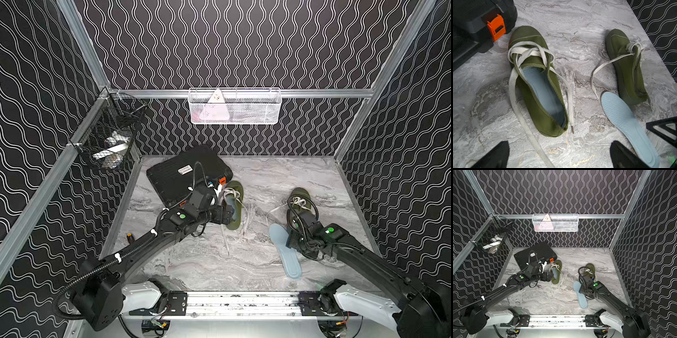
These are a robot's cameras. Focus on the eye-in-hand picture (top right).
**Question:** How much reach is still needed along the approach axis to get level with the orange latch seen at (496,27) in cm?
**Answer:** approximately 20 cm

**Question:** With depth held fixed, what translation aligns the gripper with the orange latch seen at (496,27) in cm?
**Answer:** 14 cm to the left and 9 cm up

